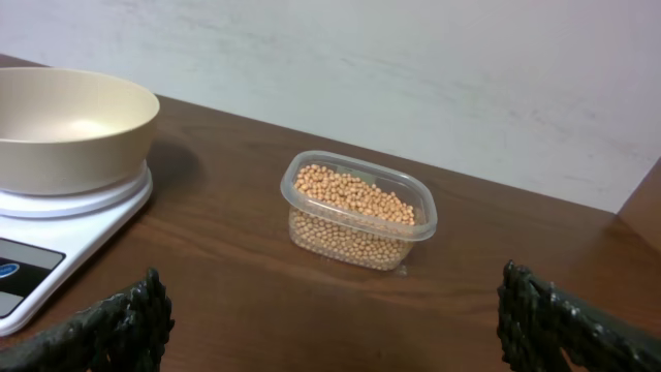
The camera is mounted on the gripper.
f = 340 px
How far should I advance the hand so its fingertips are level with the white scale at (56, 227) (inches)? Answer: 6.5 in
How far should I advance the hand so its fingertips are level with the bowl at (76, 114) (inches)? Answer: 11.2 in
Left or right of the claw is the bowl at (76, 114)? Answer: left
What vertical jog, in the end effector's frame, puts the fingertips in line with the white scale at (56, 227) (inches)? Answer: down by 3.0 in
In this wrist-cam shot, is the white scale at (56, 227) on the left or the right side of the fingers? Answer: left
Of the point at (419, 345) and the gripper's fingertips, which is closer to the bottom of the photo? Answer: the point at (419, 345)
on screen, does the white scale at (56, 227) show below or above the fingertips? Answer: above
